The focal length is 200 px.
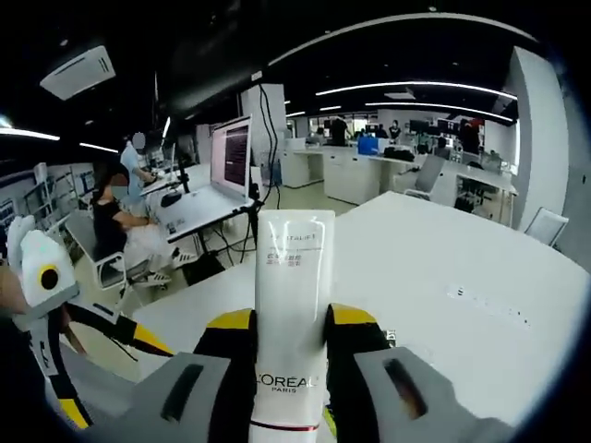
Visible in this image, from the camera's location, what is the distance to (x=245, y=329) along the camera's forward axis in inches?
3.16

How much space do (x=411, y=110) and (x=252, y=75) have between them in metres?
5.720

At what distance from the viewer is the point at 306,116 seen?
4.955 m

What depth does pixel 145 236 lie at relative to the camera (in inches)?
45.06

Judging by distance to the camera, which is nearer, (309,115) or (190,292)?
(190,292)

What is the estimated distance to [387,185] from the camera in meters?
2.678

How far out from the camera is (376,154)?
2.396 meters

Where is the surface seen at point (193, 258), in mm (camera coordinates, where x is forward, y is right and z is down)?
(1387, -789, 290)

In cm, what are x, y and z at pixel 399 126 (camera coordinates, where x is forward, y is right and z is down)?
(437.0, 295.8, -265.8)

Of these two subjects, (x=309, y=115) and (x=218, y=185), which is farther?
(x=309, y=115)

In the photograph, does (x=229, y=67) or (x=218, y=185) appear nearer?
(x=229, y=67)

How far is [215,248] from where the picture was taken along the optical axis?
1975mm

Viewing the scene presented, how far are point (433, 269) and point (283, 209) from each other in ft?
8.362

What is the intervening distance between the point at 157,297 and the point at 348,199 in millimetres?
2705

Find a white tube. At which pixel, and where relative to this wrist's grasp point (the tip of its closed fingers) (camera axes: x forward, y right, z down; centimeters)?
[292,305], offset (-2.9, -1.2, -1.1)

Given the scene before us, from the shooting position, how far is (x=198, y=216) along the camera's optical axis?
500mm

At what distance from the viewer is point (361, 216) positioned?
712 millimetres

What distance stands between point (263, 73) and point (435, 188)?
2.120 meters
